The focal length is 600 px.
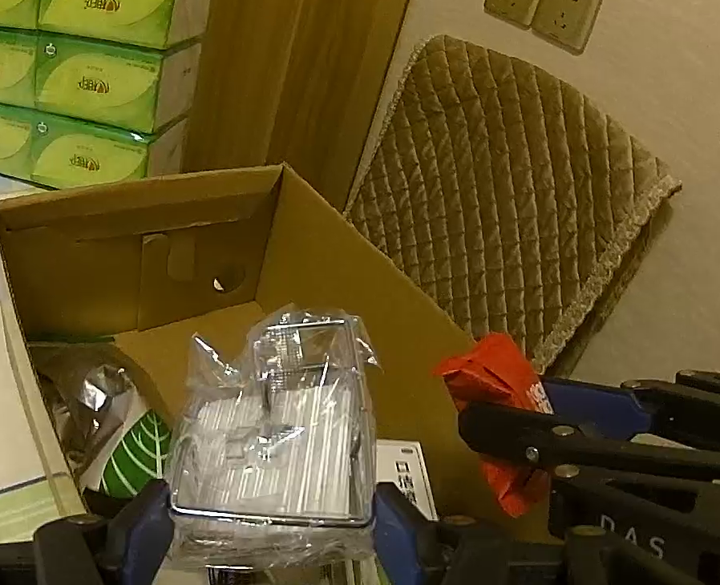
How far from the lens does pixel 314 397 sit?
0.165 metres

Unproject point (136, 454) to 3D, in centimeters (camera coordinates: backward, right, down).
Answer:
(-27.4, -11.0, 8.0)

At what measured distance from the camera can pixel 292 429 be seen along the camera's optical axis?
158 mm

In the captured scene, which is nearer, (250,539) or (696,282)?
(250,539)

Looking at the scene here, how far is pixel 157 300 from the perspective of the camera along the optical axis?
41.9 cm

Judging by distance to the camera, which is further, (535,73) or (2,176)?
(535,73)

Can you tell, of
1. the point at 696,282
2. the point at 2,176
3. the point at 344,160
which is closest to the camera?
the point at 2,176

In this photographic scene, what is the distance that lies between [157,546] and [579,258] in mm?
640

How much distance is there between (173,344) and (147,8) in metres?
0.280

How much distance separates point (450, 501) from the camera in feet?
1.107

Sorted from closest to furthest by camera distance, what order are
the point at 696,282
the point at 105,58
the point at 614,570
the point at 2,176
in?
the point at 614,570
the point at 105,58
the point at 2,176
the point at 696,282

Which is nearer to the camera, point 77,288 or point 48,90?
point 77,288

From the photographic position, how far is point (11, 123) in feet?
1.644

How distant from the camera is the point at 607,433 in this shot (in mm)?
203

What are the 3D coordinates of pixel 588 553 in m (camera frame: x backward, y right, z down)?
(-0.085, 0.038, 0.041)

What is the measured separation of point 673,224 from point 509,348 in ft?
1.766

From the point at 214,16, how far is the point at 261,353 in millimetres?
638

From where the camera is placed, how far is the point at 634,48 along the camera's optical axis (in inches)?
24.76

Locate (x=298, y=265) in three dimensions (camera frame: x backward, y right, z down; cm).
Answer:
(-43.1, -4.4, -2.0)

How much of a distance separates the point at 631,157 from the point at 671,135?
0.238 feet

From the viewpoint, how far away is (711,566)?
0.105 m

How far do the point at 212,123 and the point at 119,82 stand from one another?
30.9cm

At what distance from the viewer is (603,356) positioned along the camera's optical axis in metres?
0.749
